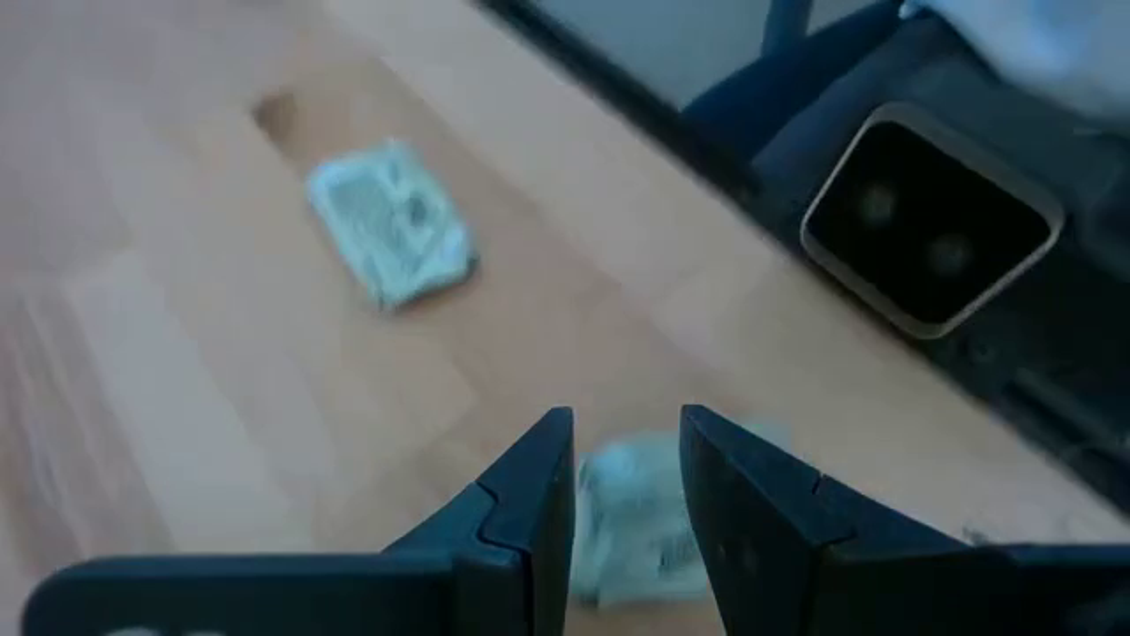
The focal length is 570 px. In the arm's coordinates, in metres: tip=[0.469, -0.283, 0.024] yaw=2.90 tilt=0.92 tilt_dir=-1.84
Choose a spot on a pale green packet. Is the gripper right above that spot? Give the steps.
Pale green packet: at (382, 204)
Where the gripper would land: (613, 458)
Offset right in the image ≈ -0.064 m
Offset up in the image ≈ 0.076 m
Image right, in the arm's axes = (cos(yaw), sin(yaw)) = (cos(2.90), sin(2.90)) = (-0.971, 0.239)
Image up, in the arm's axes = (-sin(yaw), cos(yaw)) = (-0.239, -0.971)
Move = offset right · image right + offset up · image up = -0.064 · (-0.971, 0.239) + 0.076 · (-0.239, -0.971) = (0.044, -0.089) m
New position = tip + move = (0.469, -0.283) + (0.044, -0.089) = (0.513, -0.372) m
Length of the move = √(0.044² + (-0.089)²) = 0.099 m
Lined up (within 0.02 m)? 0.099 ≥ 0.02, so no
